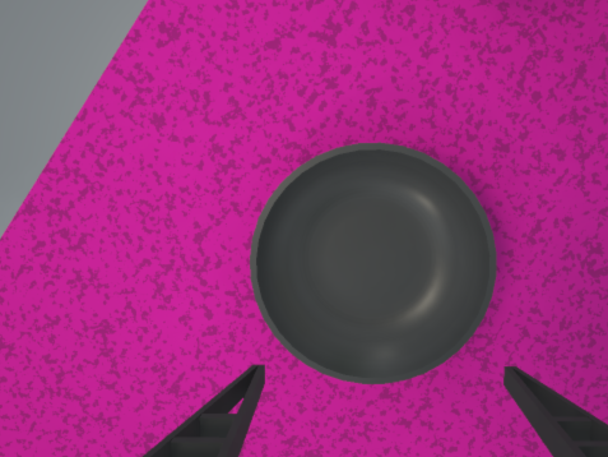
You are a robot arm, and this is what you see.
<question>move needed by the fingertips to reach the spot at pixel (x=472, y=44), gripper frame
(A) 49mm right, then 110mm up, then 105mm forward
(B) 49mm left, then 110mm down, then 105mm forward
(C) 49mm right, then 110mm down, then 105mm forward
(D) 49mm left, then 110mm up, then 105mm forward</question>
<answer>A</answer>
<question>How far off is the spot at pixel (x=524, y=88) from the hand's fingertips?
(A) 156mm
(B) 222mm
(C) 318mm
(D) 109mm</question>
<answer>A</answer>
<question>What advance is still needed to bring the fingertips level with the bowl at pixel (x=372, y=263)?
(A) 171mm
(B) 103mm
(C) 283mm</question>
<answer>B</answer>
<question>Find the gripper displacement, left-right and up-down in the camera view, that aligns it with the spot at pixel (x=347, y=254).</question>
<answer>9mm left, then 10mm up</answer>
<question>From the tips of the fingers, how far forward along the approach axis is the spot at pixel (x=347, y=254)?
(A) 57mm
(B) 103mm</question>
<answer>B</answer>
